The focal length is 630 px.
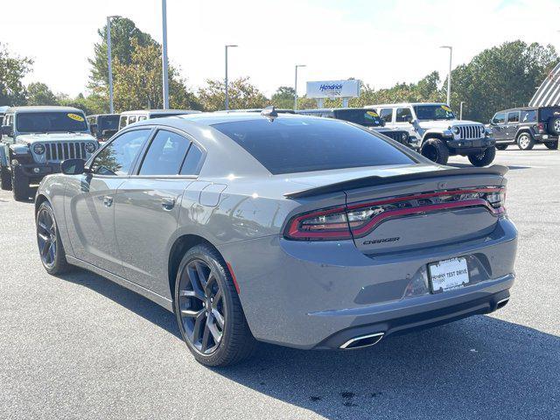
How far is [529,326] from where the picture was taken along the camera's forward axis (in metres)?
4.47

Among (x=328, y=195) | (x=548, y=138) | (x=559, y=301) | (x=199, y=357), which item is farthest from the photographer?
(x=548, y=138)

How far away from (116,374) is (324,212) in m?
1.66

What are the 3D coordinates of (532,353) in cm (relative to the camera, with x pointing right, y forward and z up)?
(158, 395, -90)

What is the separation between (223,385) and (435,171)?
1.71m

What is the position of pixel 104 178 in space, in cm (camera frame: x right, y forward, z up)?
(-142, 511, 26)

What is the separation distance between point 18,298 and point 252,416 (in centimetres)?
311

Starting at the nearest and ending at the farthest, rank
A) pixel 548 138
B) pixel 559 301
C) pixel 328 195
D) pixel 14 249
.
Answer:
1. pixel 328 195
2. pixel 559 301
3. pixel 14 249
4. pixel 548 138

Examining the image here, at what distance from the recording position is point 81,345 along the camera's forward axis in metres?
4.31

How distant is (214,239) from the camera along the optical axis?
3650 millimetres

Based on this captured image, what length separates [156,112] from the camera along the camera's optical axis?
14711 millimetres

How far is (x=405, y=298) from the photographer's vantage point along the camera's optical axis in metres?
3.29

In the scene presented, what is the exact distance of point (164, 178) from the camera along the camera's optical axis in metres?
4.34

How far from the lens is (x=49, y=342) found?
172 inches

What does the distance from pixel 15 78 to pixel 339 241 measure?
5181 centimetres

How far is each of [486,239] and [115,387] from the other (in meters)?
2.33

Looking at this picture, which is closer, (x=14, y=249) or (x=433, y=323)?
(x=433, y=323)

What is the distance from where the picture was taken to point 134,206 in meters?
4.52

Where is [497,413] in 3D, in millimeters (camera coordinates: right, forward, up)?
(1094, 3166, -1023)

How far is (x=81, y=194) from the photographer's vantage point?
5379 millimetres

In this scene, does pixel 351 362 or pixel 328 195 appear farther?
pixel 351 362

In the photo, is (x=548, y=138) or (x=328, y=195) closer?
(x=328, y=195)

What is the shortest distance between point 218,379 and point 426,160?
6.98ft
